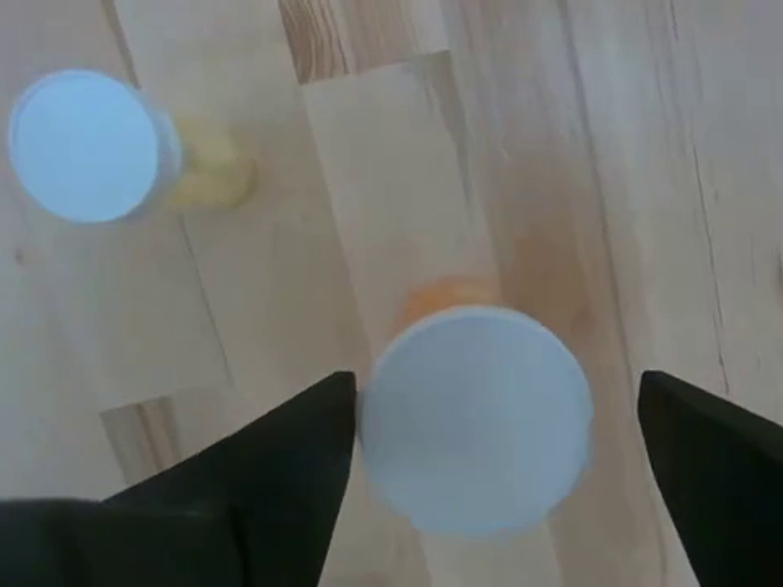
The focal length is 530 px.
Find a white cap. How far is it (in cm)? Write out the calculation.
Position in the image: (95, 144)
Edge pixels: (36, 199), (140, 95)
Size in the image = sqrt((140 - 36)^2 + (199 - 95)^2) = 147 px
Real size ≈ 2.6 cm
Depth = focal length * real size / size in the image = 530 * 2.6 / 147 = 9.4 cm
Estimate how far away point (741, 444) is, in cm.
7.0
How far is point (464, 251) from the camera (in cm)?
15.9
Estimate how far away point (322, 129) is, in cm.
15.2
